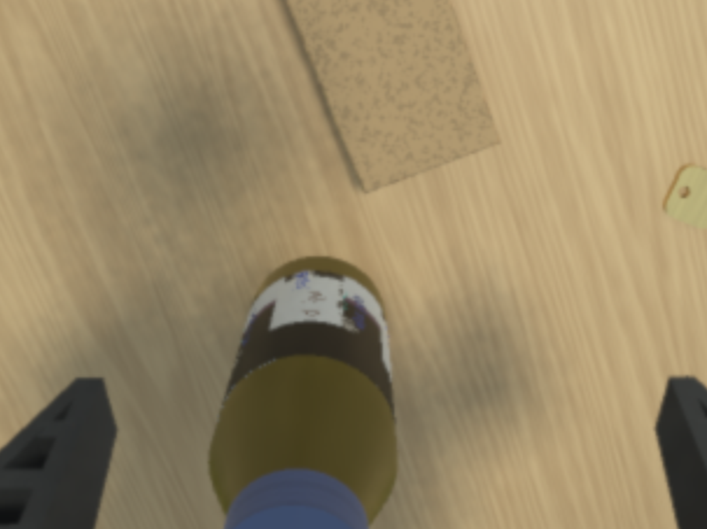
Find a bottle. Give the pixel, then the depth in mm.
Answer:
(304,441), 201 mm

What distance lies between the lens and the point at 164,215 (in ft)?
0.975

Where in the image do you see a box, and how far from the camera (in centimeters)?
(379,24), 25.3 centimeters

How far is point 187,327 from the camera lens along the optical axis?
1.016ft

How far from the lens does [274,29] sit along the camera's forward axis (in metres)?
0.278

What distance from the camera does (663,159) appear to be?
29.1cm

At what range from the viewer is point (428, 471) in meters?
0.327
